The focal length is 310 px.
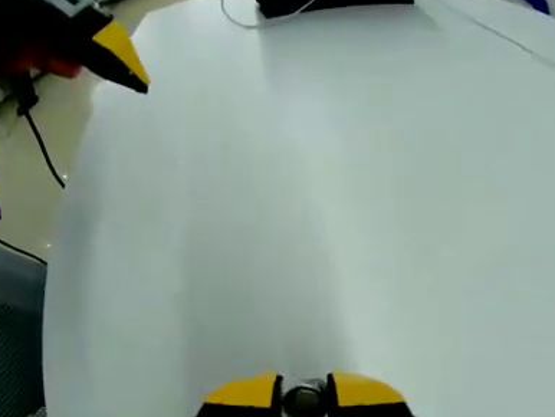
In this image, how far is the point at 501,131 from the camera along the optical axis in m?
0.207

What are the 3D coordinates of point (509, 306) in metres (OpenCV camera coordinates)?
(0.142, 0.058, 0.138)

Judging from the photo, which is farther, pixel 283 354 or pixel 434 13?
pixel 434 13

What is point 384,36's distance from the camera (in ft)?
0.960

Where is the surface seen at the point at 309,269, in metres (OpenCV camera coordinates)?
(0.018, 0.035, 0.169)

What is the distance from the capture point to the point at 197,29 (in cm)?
34.8

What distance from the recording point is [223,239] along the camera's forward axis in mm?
186

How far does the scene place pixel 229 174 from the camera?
0.691 ft

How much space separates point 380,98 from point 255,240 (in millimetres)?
161

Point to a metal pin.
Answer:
[304, 401]

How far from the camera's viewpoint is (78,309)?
0.565 ft

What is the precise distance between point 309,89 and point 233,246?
153 mm

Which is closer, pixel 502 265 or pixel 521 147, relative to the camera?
pixel 502 265

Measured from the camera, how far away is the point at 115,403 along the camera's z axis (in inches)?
5.45

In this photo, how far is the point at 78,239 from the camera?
20.2 centimetres

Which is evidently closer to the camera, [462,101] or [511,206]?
[511,206]

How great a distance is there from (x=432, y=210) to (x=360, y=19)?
281 millimetres

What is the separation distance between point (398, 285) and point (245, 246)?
0.094m
